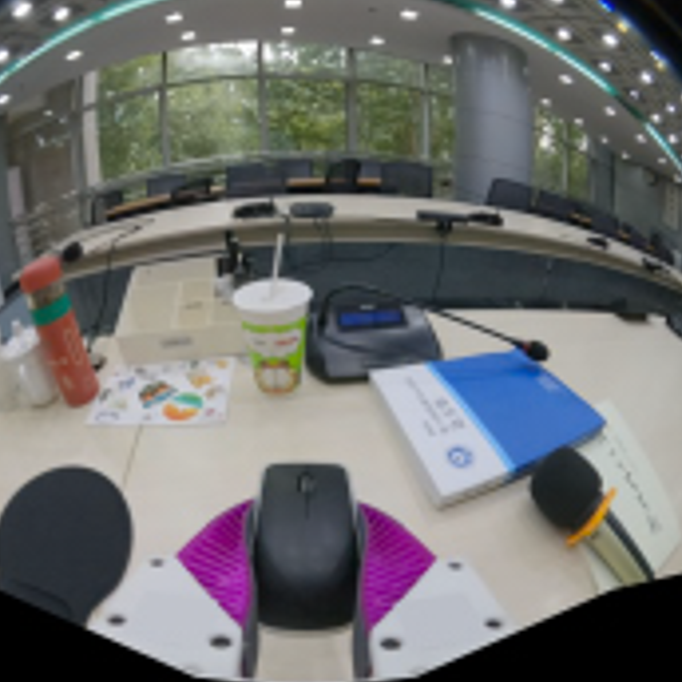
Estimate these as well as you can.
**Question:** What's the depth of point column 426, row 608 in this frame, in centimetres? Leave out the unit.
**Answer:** 7.1

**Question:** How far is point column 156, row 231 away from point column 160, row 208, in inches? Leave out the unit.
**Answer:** 76.4

